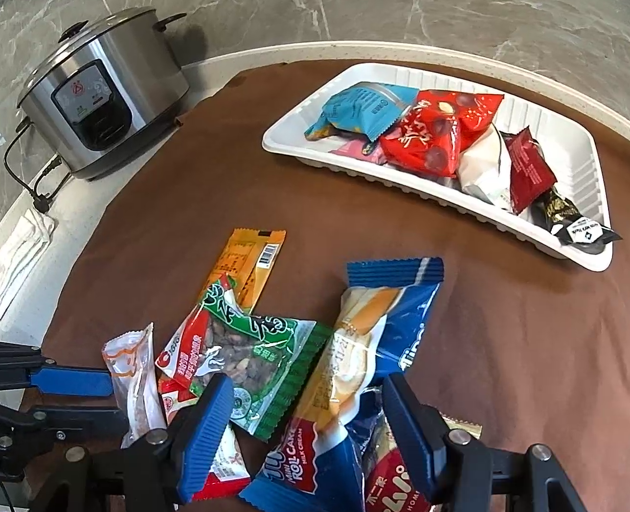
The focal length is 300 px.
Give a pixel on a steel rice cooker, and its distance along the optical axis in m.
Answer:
[105, 94], 0.266 m

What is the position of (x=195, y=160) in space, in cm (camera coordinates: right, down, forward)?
(-12.2, -10.3, 28.5)

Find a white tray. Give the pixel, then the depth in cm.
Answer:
[561,251], 13.0 cm

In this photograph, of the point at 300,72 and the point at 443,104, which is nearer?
the point at 443,104

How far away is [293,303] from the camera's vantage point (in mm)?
171

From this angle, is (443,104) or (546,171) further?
(443,104)

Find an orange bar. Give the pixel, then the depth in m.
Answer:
(247,266), 0.190 m

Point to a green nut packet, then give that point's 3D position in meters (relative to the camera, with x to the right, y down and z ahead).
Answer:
(247, 354), at (-0.033, 0.048, 0.139)

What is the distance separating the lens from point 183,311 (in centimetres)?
18.4

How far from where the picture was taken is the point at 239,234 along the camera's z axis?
0.212m

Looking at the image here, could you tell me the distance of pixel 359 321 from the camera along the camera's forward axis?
0.401ft

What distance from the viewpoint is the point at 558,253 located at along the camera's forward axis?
141mm

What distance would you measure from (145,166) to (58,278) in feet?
0.546

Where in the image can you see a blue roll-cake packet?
(345, 403)

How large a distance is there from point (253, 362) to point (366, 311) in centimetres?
6.0

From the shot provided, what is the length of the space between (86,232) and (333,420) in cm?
35.7

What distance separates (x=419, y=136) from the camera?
189mm

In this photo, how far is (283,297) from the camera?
0.572 feet

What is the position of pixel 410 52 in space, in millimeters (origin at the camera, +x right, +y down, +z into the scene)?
(113, -248, 286)

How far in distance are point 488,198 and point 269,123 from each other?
0.233m

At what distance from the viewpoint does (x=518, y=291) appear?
147 millimetres

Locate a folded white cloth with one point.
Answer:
(17, 261)

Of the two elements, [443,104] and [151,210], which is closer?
[443,104]
